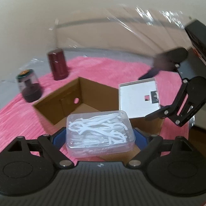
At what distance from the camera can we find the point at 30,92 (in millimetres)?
537

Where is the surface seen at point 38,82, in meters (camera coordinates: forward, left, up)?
(0.579, 0.355, 0.111)

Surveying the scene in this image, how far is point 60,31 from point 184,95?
5.320 feet

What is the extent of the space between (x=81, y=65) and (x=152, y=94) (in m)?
0.714

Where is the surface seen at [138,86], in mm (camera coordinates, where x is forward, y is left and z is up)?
(254, -79, 36)

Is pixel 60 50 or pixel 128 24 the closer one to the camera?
pixel 60 50

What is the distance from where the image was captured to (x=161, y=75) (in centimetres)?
68.7

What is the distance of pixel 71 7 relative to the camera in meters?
1.044

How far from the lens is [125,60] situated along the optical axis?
2.945 ft

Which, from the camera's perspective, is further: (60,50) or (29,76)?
(60,50)

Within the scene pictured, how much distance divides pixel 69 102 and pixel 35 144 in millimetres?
367

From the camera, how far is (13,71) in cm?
100.8

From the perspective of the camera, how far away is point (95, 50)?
116.5 centimetres

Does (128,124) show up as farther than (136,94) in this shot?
No

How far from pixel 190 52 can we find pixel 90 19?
3.941ft

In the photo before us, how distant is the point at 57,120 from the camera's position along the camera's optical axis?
0.421 meters

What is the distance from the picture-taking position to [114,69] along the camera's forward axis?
2.474 ft
